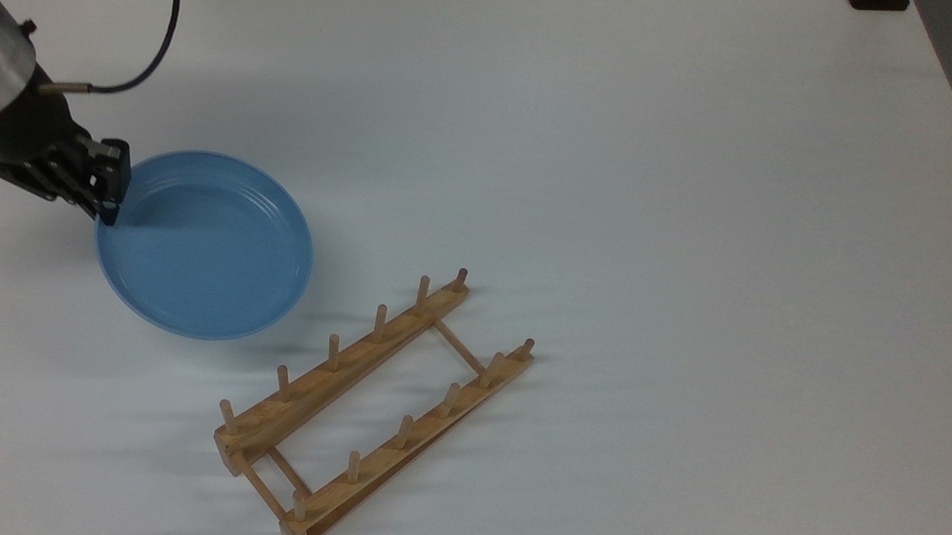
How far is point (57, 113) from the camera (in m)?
0.661
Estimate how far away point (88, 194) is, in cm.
74.0
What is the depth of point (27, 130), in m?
0.645
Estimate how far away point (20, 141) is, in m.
0.648
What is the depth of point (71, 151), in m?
0.687
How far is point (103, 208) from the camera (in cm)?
76.8
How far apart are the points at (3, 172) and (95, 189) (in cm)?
7.7
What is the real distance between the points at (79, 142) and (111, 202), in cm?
8.8
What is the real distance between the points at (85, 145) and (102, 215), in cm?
9.3
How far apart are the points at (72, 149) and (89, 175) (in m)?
0.049
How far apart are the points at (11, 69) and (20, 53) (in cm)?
1.6
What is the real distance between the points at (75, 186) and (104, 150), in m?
0.049
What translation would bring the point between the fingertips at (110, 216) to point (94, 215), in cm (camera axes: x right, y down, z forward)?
-1.0, 0.1, -1.7
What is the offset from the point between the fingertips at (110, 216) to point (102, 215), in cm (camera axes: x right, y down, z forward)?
-0.2, 0.2, -2.3
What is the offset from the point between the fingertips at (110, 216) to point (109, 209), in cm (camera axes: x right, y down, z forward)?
0.6, -0.3, -2.6
